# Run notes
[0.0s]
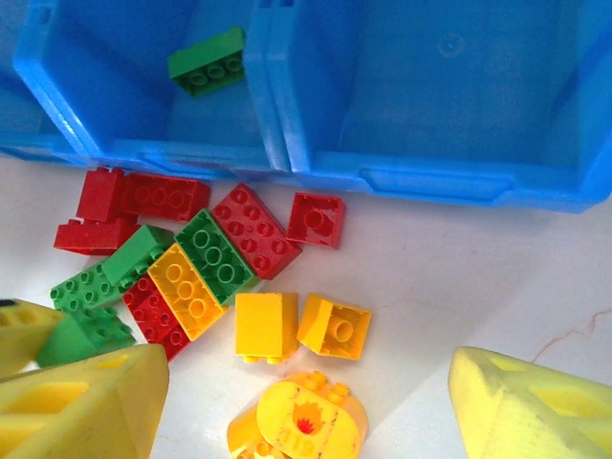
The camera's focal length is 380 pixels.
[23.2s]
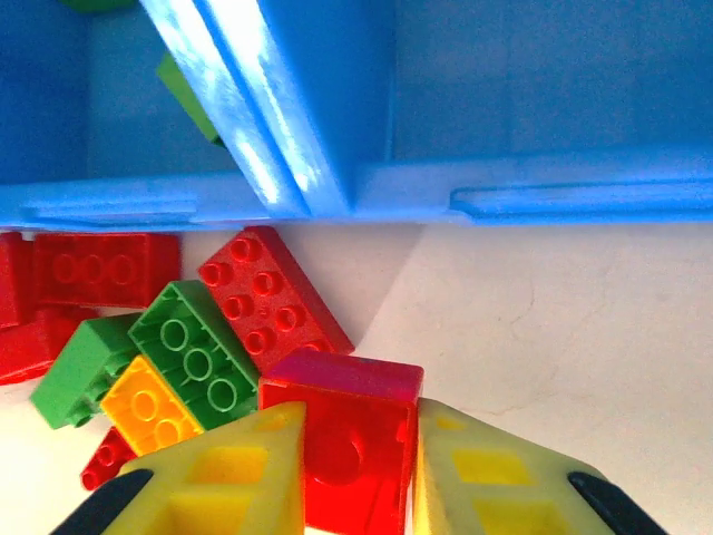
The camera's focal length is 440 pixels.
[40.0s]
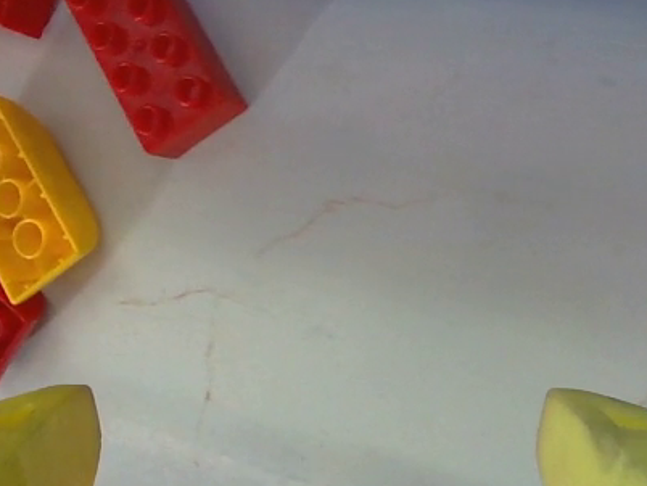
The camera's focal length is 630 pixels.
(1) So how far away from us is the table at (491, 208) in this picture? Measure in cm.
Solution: Around 18.5 centimeters.
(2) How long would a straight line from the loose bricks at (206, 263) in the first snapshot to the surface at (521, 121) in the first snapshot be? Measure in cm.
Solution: I'd say 22.7 centimeters.
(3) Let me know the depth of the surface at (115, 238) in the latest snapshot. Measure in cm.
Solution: 21.9 centimeters, roughly.
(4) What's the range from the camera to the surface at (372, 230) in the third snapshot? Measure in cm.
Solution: Roughly 19.4 centimeters.
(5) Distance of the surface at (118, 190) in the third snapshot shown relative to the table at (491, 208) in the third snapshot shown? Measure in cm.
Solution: I'd say 12.5 centimeters.
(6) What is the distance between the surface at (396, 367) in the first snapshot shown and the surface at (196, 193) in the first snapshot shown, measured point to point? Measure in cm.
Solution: Straight line: 18.1 centimeters.
